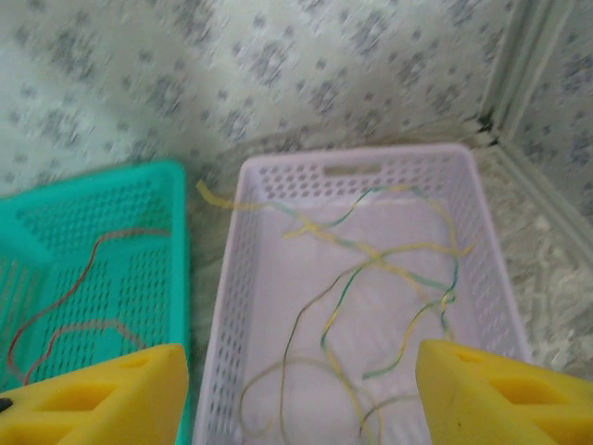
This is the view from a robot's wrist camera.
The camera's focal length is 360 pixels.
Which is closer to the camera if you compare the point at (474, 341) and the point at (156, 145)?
the point at (474, 341)

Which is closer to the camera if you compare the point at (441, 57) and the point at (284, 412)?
the point at (284, 412)

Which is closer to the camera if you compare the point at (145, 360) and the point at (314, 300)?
the point at (145, 360)

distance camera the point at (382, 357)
about 14.1 inches

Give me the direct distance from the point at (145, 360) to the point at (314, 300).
about 12.9 inches

